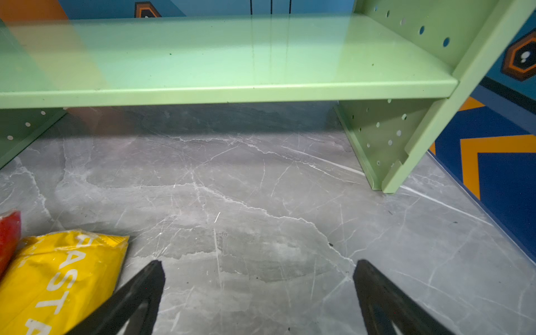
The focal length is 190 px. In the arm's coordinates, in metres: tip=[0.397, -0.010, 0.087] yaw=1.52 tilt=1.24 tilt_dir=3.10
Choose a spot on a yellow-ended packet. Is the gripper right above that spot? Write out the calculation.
Yellow-ended packet: pixel (58, 282)
Going straight down, the gripper lands at: (261, 302)
Gap right in the image ≈ -0.149 m
Gap up in the image ≈ 0.009 m
Image right, in the arm's axes = (cos(yaw), sin(yaw)) = (cos(1.52), sin(1.52)) = (0.051, 0.999)
Image up, in the arm's axes = (-sin(yaw), cos(yaw)) = (-0.999, 0.051)
Move = gap right × image right + gap up × image up = -0.149 × (0.051, 0.999) + 0.009 × (-0.999, 0.051) = (-0.017, -0.148) m
New position = tip + move = (0.397, -0.010) + (-0.017, -0.148) = (0.380, -0.158) m
Distance to move = √((-0.017)² + (-0.148)²) = 0.149 m
Lined up (within 0.02 m)? 0.149 ≥ 0.02, so no
